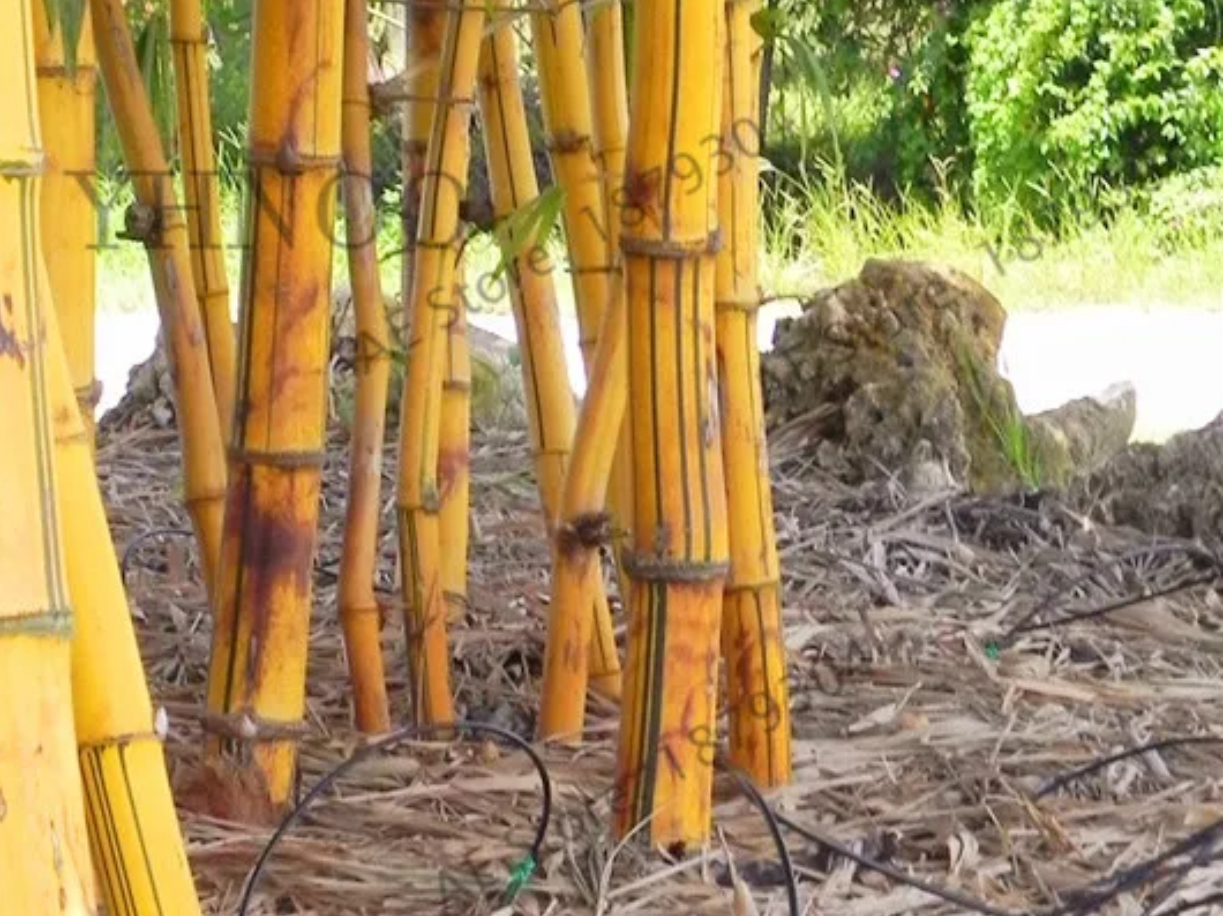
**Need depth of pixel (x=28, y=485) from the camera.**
1.95 m

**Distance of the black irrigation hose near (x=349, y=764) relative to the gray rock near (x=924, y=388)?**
1.75 m

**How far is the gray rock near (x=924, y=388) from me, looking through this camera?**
4.37 m

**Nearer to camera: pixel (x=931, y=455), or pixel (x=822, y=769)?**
pixel (x=822, y=769)

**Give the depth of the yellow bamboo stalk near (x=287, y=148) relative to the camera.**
2.76 m

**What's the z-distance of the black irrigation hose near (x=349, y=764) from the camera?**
2.78 m

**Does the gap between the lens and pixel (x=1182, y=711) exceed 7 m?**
no

